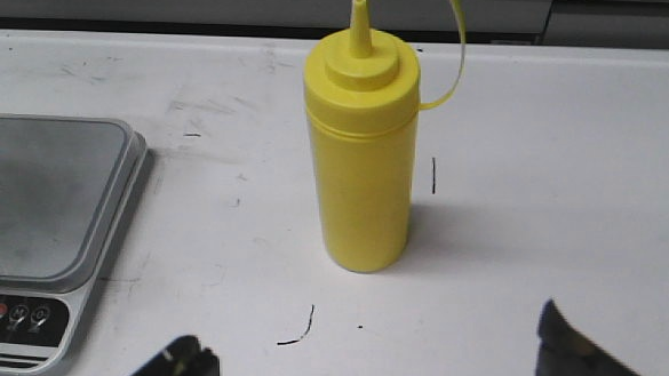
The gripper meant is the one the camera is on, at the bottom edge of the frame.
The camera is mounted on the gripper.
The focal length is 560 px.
<question>Does reaching the scale at (x=70, y=170) mean moving the hand left or right?</question>
<answer>left</answer>
<question>What move do the gripper fingers need, in their own frame, to reach the bottle at (x=361, y=71), in metres? Roughly is fine.</question>
<answer>0.00 m left, 0.04 m up and 0.18 m forward</answer>
<question>How much more must the gripper move forward for its fingers to be level with the scale at (x=70, y=170), in metres? Roughly is fine.</question>
<answer>0.30 m</answer>
